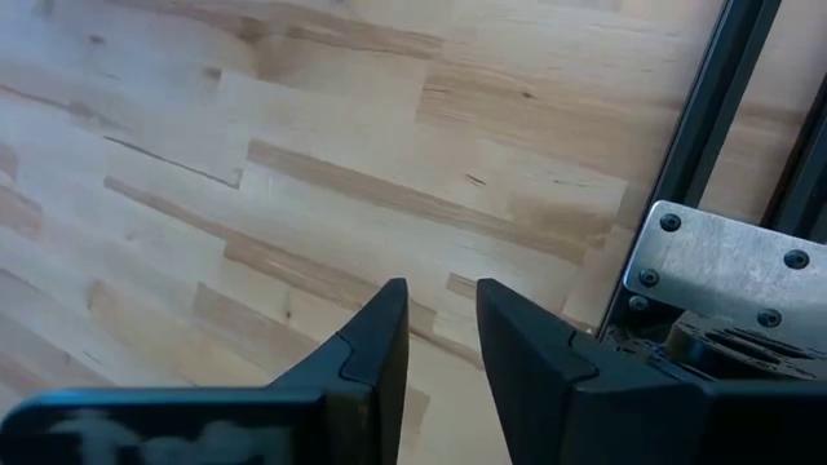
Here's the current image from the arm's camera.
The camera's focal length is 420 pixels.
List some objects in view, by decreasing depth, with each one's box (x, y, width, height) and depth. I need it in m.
black round metal part: [659, 213, 22, 19]; 0.214 m
silver metal plate: [623, 202, 204, 149]; 0.210 m
black round metal part: [783, 249, 27, 21]; 0.195 m

